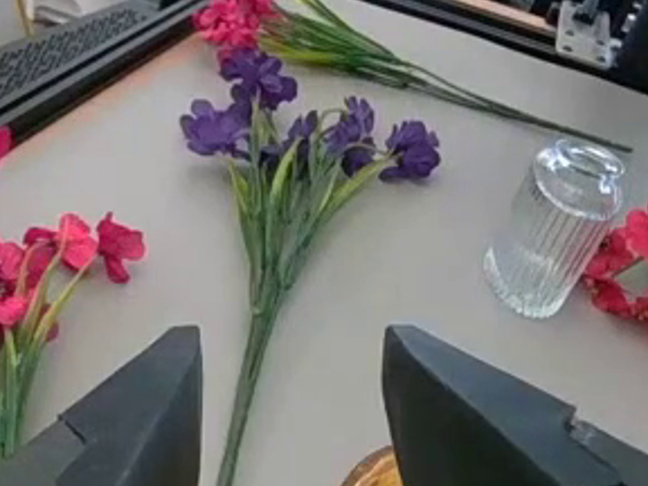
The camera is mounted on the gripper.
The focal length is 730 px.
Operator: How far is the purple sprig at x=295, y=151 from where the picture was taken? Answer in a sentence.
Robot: Seen from the camera, the purple sprig at x=295, y=151 lies at a depth of 16.6in.
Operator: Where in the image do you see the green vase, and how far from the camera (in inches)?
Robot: I don't see the green vase anywhere in the frame.
